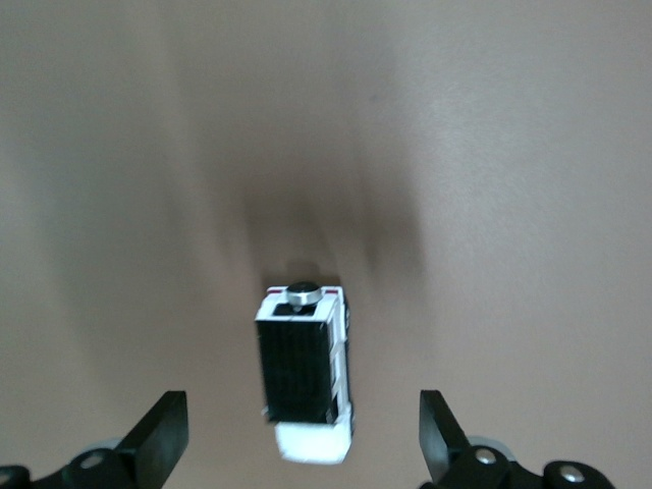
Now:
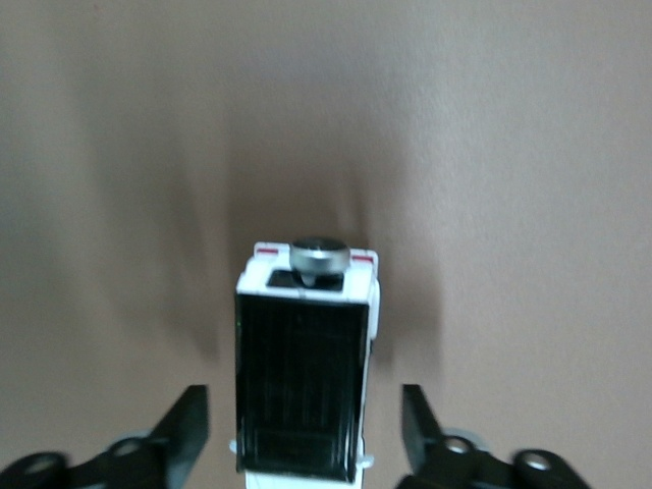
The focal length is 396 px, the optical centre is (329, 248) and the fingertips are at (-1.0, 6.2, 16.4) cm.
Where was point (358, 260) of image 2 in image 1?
[328, 293]
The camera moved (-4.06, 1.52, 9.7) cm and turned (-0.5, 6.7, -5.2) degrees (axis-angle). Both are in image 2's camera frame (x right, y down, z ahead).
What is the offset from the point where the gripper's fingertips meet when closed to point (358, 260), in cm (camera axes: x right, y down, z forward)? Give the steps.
In image 1: (328, 293)
Lens distortion: small
Without the rotation = (328, 293) rotated by (0.5, -6.7, 5.2) degrees = (278, 287)
Parallax in x = 278 - 358 = -80 px
Pixels from centre = 278 - 329 = -51 px
Depth = (focal length · move right - pixels from centre · move ahead) / parallax = (396 · (-4.06) - (-51) · 9.7) / (-80) = (-1607.76 - (-494.7)) / (-80) = -1113.06 / (-80) = 13.9 cm
Right of the camera = (x - centre x) · depth / focal length = (358 - 329) · 13.9 / 396 = 1.0 cm
Down from the camera = (y - centre y) · depth / focal length = (260 - 248) · 13.9 / 396 = 0.4 cm
From the fingertips = (right, down, depth) - fingertips = (1.0, 0.4, 13.9) - (-1.0, 6.2, 16.4) = (2.0, -5.8, -2.5) cm
Between the fingers? no
